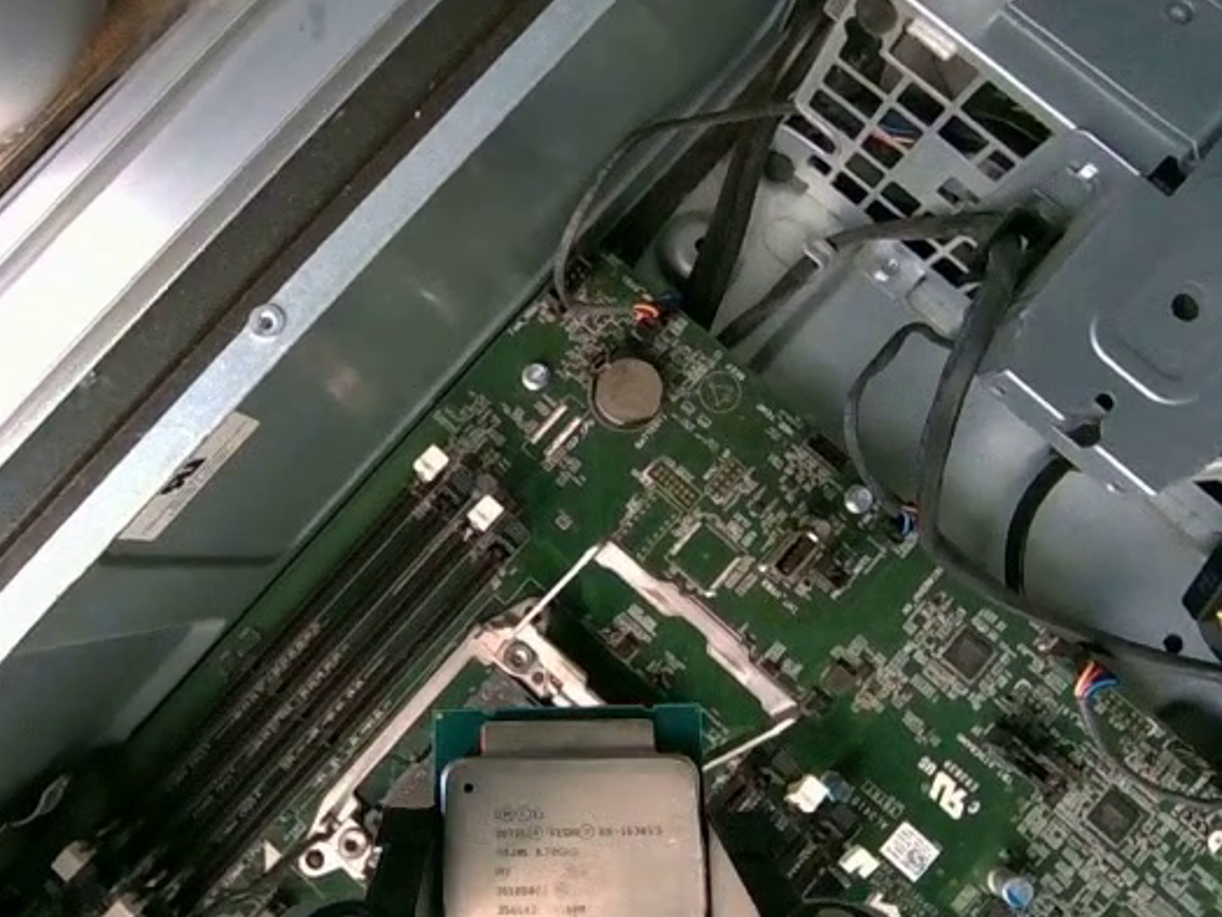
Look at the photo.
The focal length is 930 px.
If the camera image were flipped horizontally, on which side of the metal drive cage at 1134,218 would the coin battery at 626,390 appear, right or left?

Right

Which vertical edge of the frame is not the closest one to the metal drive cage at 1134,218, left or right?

Left

